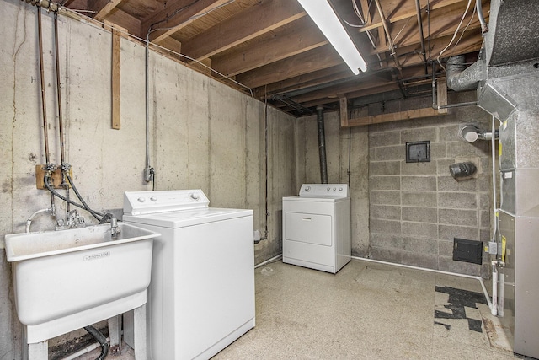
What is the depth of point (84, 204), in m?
1.729
